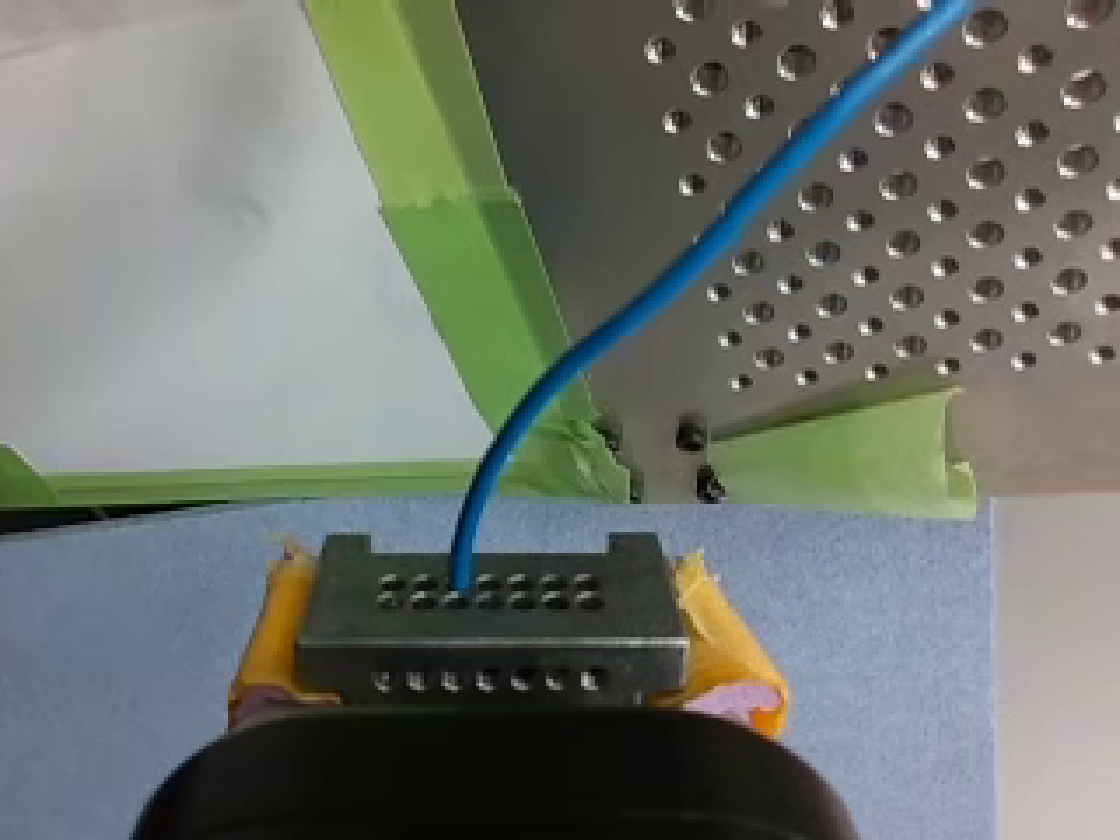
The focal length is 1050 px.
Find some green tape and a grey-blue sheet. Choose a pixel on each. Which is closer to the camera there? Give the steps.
Green tape: pixel (859, 460), depth ≈ 34.3 cm
Grey-blue sheet: pixel (40, 691), depth ≈ 58.8 cm
Compare the depths: 34.3 < 58.8
Closer: green tape
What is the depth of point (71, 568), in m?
0.530
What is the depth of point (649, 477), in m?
0.393
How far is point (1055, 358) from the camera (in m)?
0.306
